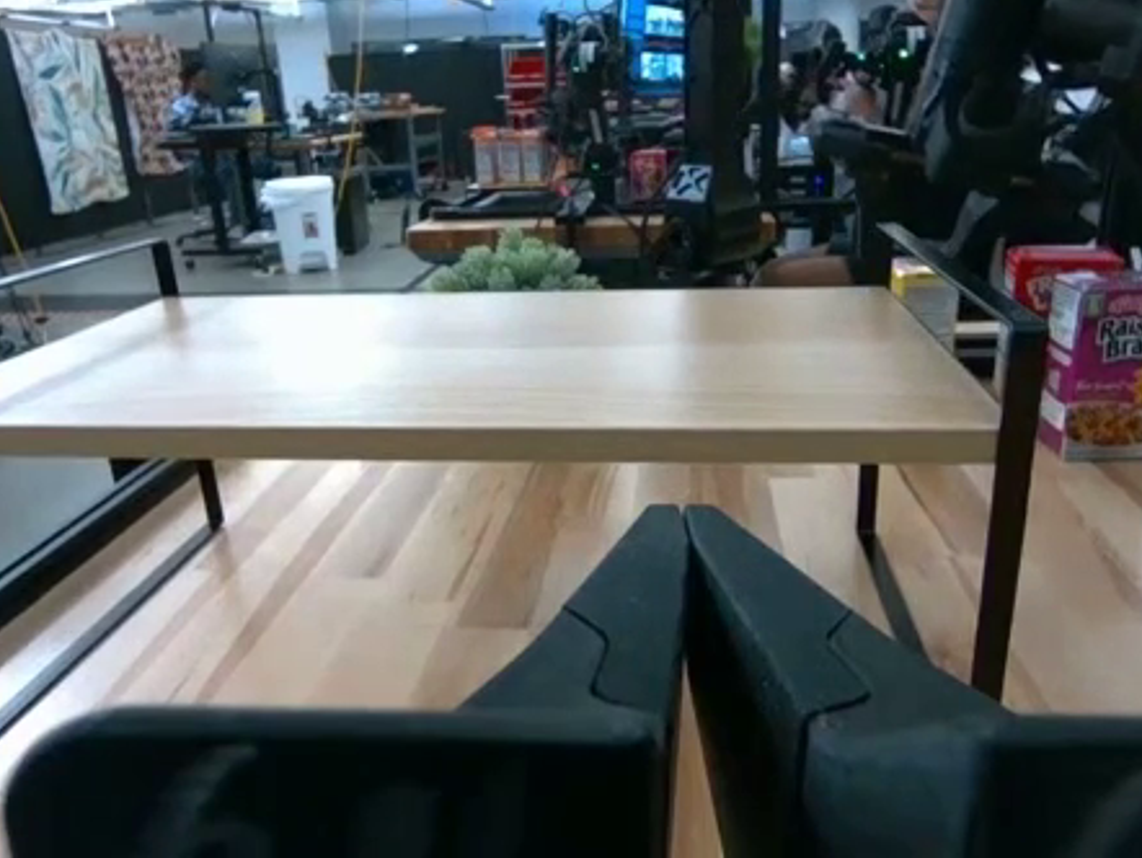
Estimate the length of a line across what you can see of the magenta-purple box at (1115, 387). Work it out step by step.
Physical size ~ 12.6 cm
Edge pixels: (1109, 457), (1126, 274)
Size in pixels = sqrt((1126 - 1109)**2 + (457 - 274)**2) = 184 px
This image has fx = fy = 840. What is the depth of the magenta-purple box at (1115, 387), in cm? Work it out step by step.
Distance from the camera = focal length * physical size / size in pixels = 840 * 12.6 / 184 = 57.5 cm
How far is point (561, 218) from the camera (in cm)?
173.1
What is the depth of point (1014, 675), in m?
0.371
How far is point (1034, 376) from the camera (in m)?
0.246
